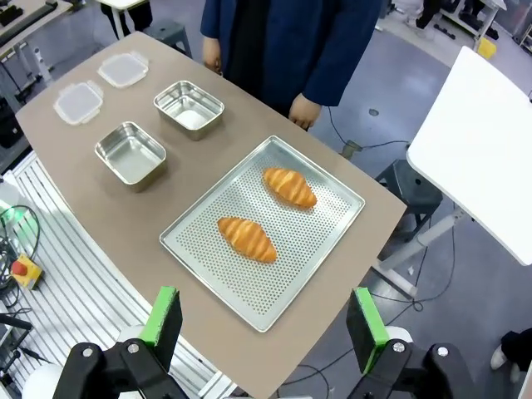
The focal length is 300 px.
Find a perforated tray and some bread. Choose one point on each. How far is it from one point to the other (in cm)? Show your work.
Perforated tray: pixel (258, 290), depth ≈ 61.5 cm
Bread: pixel (244, 234), depth ≈ 62.1 cm
Gap in the image plane ≈ 12.1 cm
Depth gap = 62.1 − 61.5 = 0.6 cm
Straight-line distance = √(gap in the image plane² + depth gap²) = √(12.1² + 0.6²) = 12.1 cm
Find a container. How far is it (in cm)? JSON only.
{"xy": [184, 103], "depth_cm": 83.2}
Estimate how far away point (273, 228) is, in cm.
68.3
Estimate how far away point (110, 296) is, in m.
0.694
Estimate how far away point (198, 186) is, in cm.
71.4
